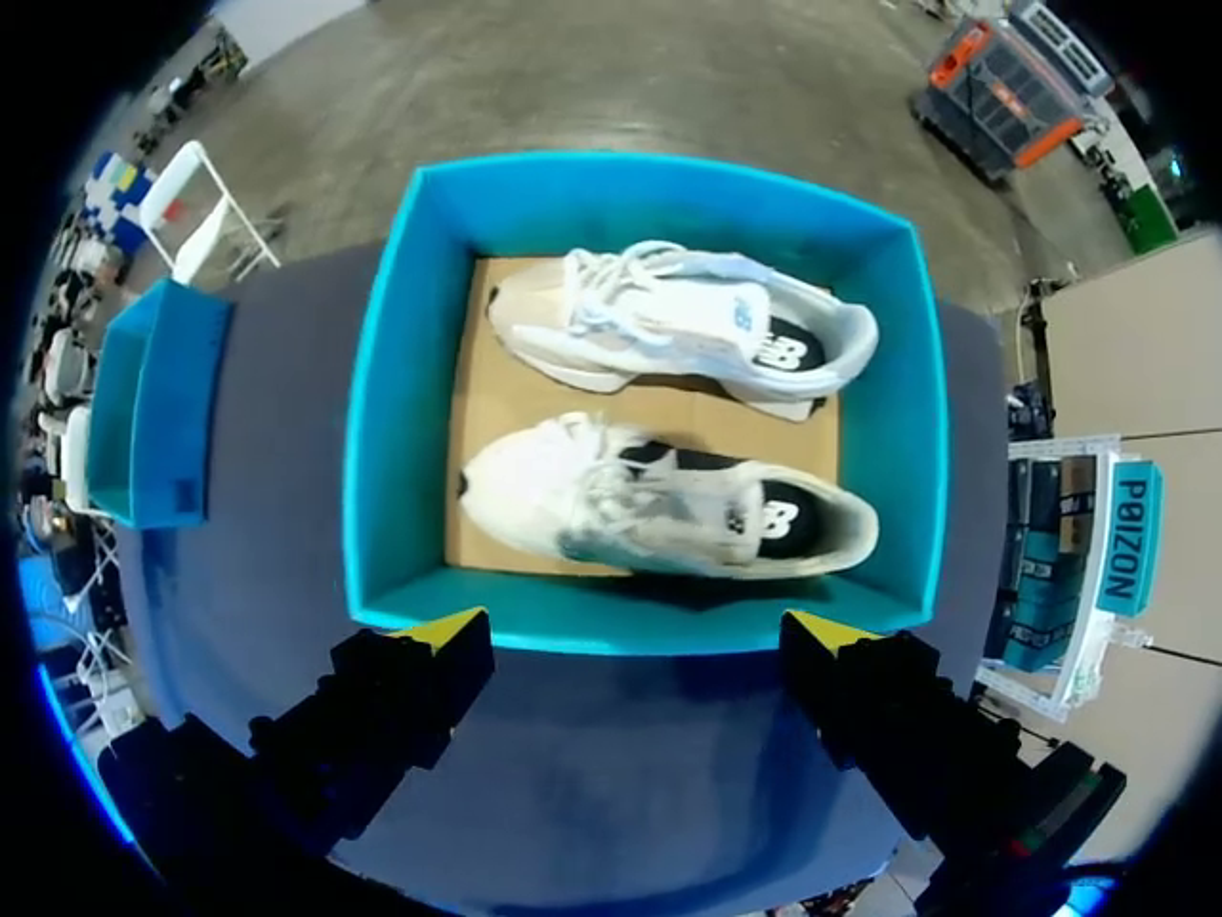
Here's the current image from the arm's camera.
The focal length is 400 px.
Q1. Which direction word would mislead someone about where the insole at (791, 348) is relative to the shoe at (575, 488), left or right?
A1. Left

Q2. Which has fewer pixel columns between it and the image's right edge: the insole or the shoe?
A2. The insole

